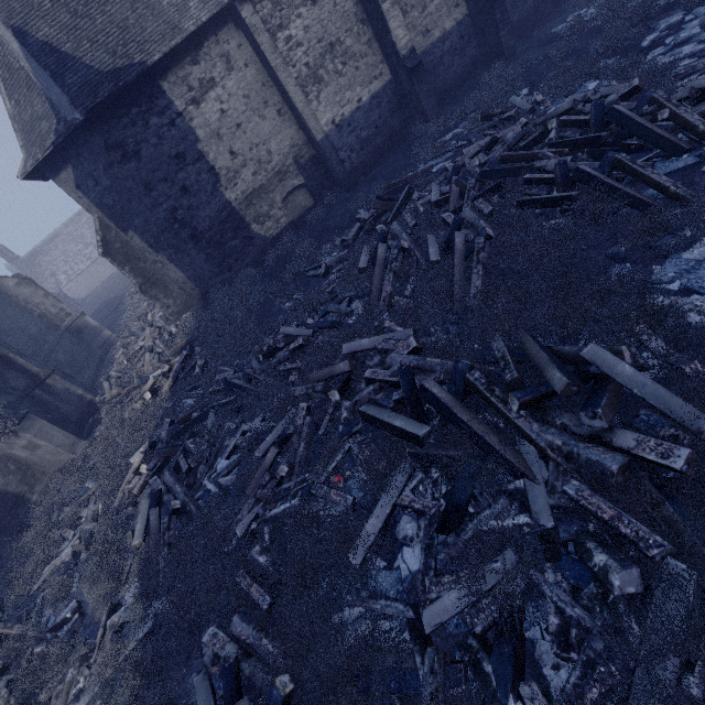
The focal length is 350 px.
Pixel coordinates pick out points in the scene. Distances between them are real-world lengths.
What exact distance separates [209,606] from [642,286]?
758 centimetres

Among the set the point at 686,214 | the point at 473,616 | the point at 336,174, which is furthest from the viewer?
the point at 336,174

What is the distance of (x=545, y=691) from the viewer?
3000 millimetres

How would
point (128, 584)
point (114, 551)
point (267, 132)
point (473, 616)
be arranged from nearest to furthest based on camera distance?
point (473, 616), point (128, 584), point (114, 551), point (267, 132)

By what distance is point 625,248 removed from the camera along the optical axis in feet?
17.9

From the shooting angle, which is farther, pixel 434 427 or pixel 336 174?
pixel 336 174

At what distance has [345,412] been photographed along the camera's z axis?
20.2 feet

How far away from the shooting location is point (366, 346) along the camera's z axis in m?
6.74

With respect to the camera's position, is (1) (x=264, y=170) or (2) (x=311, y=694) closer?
(2) (x=311, y=694)

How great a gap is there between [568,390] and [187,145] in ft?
47.2

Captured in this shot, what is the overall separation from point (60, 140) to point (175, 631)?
556 inches

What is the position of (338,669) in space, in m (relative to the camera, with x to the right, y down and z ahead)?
(-0.14, 3.19, 3.55)

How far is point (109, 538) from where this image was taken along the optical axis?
24.6 feet

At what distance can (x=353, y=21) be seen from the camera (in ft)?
42.2

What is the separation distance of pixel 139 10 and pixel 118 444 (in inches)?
536

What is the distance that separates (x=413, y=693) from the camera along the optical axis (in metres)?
3.36

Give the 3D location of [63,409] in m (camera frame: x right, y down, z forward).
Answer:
(-11.20, 2.20, 13.66)

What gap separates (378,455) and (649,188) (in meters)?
6.32

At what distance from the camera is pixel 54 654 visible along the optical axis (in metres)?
6.22

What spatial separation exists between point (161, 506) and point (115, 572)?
1.32 m

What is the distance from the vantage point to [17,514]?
10844mm

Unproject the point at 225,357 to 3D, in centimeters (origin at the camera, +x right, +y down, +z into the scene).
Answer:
(-379, 15, 1049)

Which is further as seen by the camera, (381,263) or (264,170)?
(264,170)
